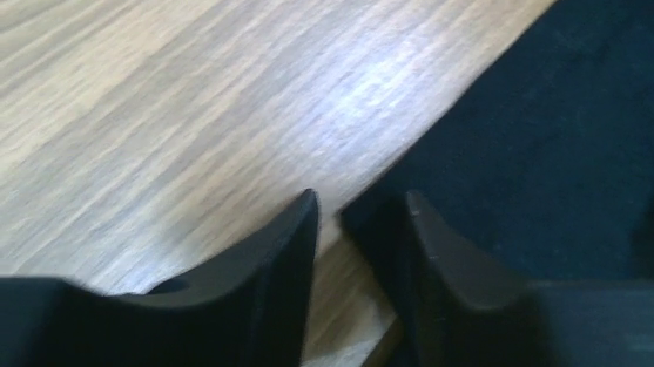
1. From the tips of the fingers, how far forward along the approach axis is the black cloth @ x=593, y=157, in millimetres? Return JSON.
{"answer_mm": 24}
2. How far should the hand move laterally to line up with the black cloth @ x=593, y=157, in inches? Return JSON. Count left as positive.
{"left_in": -3.5}
